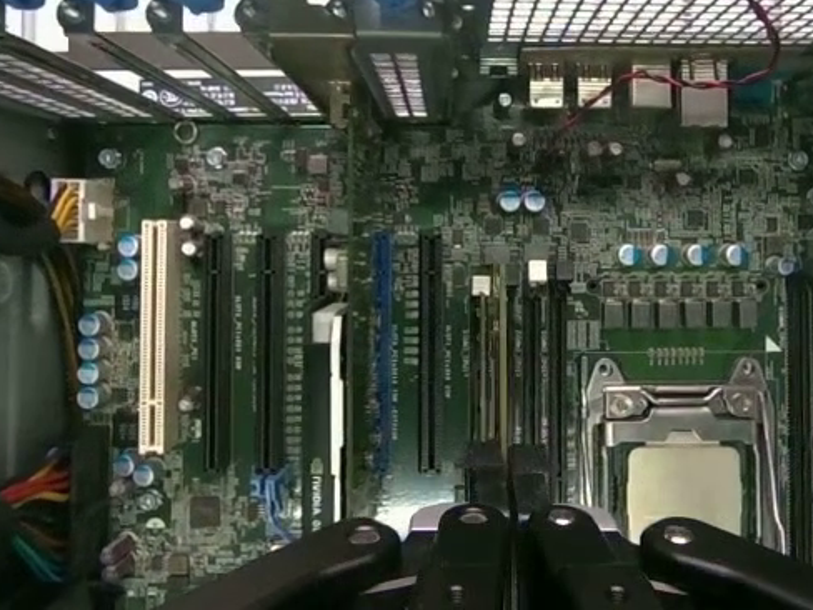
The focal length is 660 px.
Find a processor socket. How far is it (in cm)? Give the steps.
Pixel: (682, 450)
Edge pixels: (580, 452), (775, 455)
Size in pixels = sqrt((775 - 580)**2 + (455 - 452)**2) = 195 px
Physical size ~ 7.5 cm
Distance = focal length * physical size / size in pixels = 660 * 7.5 / 195 = 25.4 cm
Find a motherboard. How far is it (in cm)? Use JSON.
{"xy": [682, 194], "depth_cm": 25.9}
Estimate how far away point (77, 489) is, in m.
0.229
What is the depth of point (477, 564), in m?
0.095
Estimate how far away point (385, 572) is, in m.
0.102
